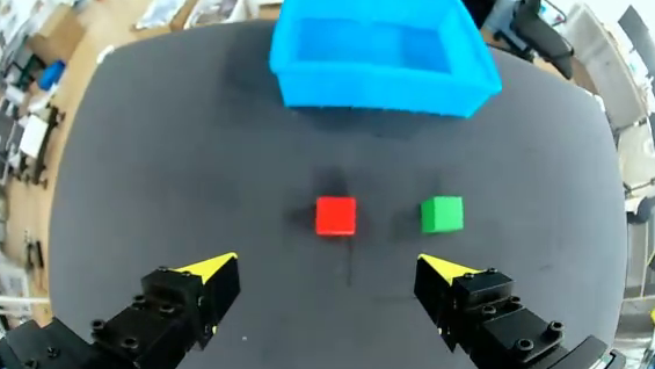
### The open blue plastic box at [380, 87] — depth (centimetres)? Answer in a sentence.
Relative to the camera, the open blue plastic box at [380, 87] sits at a depth of 22.1 centimetres.

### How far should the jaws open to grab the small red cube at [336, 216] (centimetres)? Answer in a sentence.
The width across the small red cube at [336, 216] works out to 3.3 centimetres.

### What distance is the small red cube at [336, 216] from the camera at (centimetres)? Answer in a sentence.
The z-distance from the camera to the small red cube at [336, 216] is 19.6 centimetres.

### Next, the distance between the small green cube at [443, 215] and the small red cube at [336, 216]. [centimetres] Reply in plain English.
Straight-line distance, the small green cube at [443, 215] to the small red cube at [336, 216]: 9.6 centimetres.

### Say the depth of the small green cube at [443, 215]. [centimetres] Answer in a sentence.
The small green cube at [443, 215] appears at a camera distance of 19.7 centimetres.

